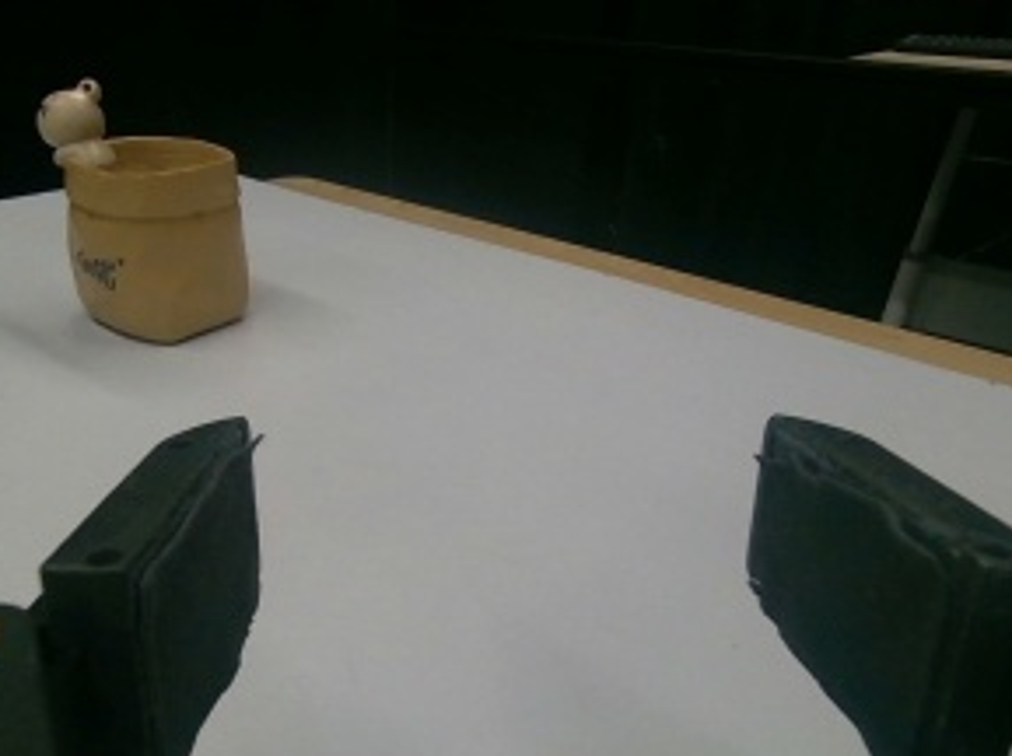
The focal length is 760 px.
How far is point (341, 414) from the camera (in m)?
0.299
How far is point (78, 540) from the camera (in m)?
0.069
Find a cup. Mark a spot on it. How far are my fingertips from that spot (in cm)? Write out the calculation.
Where the fingertips would meet: pixel (496, 464), depth ≈ 11.2 cm
Cup: pixel (159, 246), depth ≈ 32.5 cm
Forward = object depth - fingertip depth = 32.5 - 11.2 = 21.3 cm
Right of the fingertips ≈ -12.7 cm
Down from the fingertips ≈ -8.1 cm
Total distance = √(forward² + right² + down²) = √(21.3² + (-12.7)² + (-8.1)²) = 26.1 cm
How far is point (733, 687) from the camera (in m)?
0.187
